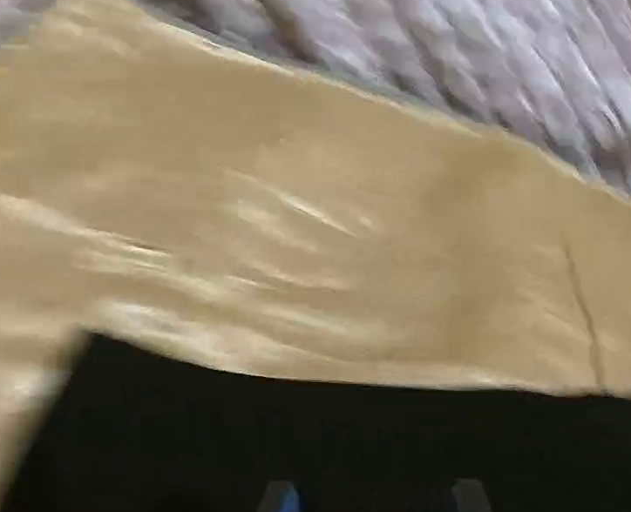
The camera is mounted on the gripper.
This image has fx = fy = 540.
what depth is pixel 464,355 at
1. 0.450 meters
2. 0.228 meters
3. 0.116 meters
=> 2
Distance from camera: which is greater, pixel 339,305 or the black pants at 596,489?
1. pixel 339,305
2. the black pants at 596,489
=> 1
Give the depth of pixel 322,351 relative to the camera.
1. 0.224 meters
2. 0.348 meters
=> 1
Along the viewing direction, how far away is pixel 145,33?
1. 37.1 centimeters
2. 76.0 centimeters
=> 1
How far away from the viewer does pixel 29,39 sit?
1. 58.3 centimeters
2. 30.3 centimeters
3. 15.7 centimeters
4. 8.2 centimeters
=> 2
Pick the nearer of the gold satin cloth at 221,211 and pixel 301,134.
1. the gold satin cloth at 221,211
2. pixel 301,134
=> 1
